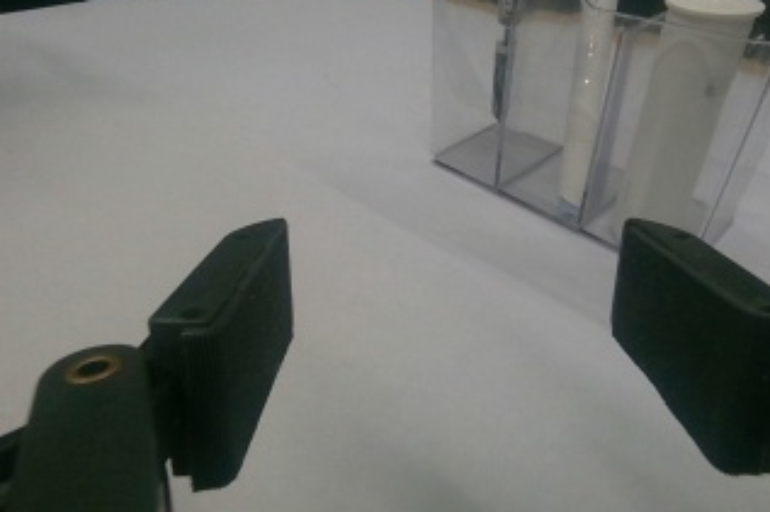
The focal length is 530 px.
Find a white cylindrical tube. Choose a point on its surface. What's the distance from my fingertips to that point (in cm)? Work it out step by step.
Where the fingertips would meet: pixel (440, 251), depth ≈ 11.2 cm
White cylindrical tube: pixel (710, 15), depth ≈ 16.1 cm
Forward = object depth - fingertip depth = 16.1 - 11.2 = 4.9 cm
Right of the fingertips ≈ 8.7 cm
Down from the fingertips ≈ -6.9 cm
Straight-line distance = √(forward² + right² + down²) = √(4.9² + 8.7² + (-6.9)²) = 12.1 cm
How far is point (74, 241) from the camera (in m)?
0.210
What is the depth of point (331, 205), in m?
0.231
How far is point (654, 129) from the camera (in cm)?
17.2
